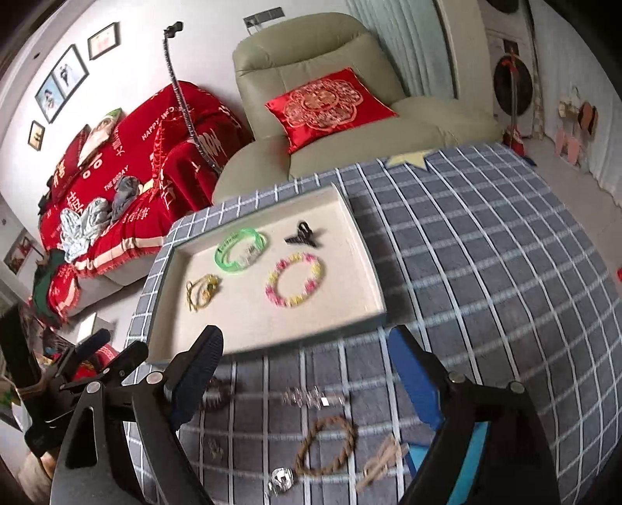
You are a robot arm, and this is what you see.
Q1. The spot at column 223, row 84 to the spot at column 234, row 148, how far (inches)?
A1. 21.1

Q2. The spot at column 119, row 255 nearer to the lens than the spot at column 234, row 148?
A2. yep

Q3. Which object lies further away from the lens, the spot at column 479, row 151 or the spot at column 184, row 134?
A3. spot at column 184, row 134

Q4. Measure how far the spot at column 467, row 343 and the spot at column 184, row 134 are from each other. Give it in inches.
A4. 47.4

